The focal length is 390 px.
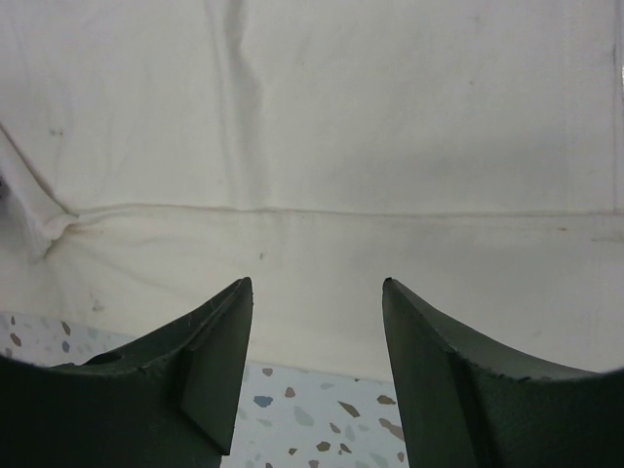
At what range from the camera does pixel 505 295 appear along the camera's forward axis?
0.223 m

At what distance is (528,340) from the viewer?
0.735 feet

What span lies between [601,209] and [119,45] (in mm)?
341

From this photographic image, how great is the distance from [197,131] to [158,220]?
0.087 meters

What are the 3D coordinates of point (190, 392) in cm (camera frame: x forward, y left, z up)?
(7.8, 2.6, -3.1)

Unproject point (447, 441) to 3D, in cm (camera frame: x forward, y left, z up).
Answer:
(7.4, -2.5, -3.9)

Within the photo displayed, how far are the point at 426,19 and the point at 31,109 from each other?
1.160ft

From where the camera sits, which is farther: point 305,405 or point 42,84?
point 42,84

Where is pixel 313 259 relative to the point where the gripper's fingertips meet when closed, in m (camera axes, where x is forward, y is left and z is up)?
(0.120, 0.003, 0.004)

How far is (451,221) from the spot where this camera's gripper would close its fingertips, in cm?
11.4

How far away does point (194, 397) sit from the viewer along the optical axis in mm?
80

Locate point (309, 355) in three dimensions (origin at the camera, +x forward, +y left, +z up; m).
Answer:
(0.290, 0.008, -0.087)

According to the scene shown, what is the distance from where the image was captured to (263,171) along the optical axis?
0.878 ft

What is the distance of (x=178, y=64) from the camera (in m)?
0.274

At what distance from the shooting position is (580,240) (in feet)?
0.660

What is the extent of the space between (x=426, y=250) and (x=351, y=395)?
0.127m

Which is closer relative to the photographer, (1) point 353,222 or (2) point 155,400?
(2) point 155,400

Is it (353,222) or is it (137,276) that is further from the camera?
(137,276)

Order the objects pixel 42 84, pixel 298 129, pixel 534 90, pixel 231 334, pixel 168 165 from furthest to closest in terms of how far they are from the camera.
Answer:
pixel 42 84 → pixel 168 165 → pixel 298 129 → pixel 534 90 → pixel 231 334

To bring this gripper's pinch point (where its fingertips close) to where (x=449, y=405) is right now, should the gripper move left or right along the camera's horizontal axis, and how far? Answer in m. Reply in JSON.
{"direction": "right", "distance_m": 0.026}

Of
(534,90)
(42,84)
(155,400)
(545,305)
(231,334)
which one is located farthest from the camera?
(42,84)

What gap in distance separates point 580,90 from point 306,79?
149mm

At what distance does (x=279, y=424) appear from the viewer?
320 millimetres

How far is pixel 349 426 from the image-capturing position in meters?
0.292

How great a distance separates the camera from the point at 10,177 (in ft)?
1.233

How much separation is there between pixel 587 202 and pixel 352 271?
0.138m

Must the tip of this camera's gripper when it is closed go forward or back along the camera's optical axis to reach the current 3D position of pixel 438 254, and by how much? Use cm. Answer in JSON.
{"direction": "forward", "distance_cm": 8.4}
